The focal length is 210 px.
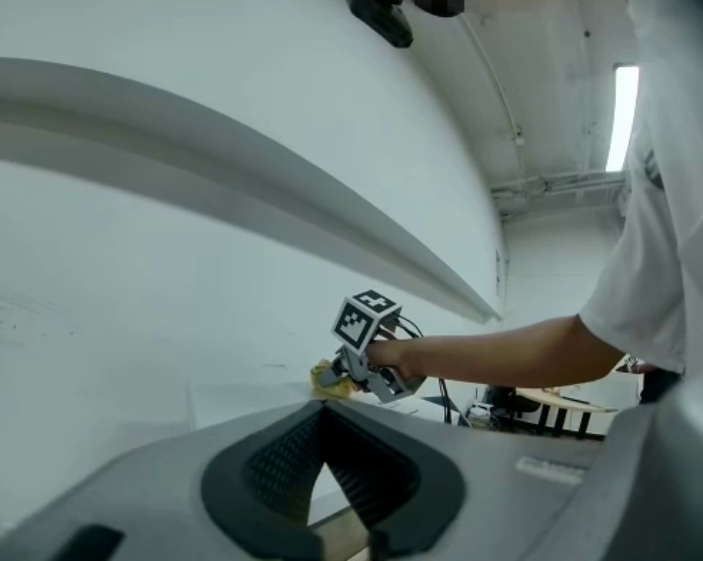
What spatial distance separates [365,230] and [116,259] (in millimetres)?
735

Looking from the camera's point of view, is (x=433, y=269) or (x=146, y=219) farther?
(x=433, y=269)

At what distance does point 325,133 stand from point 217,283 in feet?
1.52

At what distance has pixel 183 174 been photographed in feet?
1.29

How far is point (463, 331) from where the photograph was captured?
1.66 metres

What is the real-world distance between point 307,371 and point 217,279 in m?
0.38

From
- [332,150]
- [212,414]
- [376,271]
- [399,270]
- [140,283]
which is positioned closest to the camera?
[212,414]

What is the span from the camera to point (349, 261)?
30.21 inches

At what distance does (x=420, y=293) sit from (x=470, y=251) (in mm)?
489

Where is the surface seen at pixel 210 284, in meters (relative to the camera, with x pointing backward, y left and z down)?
(-0.436, 0.326, 0.006)

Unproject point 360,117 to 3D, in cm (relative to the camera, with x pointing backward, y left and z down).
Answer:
(-61.2, -4.5, -51.7)

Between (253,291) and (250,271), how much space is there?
2.07 inches

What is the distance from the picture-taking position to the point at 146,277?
0.33 m

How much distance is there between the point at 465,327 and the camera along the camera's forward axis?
1.69 m

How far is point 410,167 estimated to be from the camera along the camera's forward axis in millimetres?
811

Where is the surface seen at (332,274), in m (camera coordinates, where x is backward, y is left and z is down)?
(-0.708, 0.063, -0.019)

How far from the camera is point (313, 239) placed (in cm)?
66.1

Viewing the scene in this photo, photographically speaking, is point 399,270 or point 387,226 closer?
point 387,226

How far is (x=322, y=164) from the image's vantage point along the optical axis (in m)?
0.49

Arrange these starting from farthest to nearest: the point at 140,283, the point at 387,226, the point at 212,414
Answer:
the point at 387,226
the point at 140,283
the point at 212,414

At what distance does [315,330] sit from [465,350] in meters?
0.46

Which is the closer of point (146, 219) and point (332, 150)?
point (146, 219)

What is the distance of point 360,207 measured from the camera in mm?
638
